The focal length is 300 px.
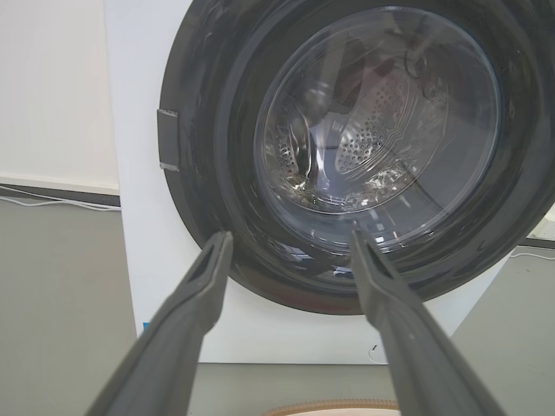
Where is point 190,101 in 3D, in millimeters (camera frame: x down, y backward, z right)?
(-100, -273, -81)

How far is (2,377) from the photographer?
18.82 inches

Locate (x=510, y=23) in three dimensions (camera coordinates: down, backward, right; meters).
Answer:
(-0.180, -0.257, 0.227)

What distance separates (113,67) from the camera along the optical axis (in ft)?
0.92

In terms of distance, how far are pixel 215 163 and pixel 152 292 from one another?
22.6 centimetres

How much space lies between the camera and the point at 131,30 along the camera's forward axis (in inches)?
10.60

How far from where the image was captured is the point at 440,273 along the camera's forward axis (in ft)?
1.28

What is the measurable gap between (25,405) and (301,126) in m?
0.58

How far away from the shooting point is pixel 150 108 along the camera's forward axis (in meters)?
0.30

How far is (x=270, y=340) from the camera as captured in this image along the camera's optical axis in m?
0.49

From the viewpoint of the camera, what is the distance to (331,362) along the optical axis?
531 millimetres

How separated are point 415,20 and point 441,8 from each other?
2.5 cm

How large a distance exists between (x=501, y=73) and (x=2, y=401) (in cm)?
81.1

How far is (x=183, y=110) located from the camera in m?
0.28

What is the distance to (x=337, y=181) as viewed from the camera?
0.40 metres

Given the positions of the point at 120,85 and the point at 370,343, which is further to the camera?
the point at 370,343

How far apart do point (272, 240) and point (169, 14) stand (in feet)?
0.86

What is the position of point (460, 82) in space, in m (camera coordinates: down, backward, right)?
(-0.146, -0.319, 0.212)

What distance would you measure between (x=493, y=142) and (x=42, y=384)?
29.66 inches

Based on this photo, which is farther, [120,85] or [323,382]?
[323,382]

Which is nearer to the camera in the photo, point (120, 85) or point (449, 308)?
point (120, 85)
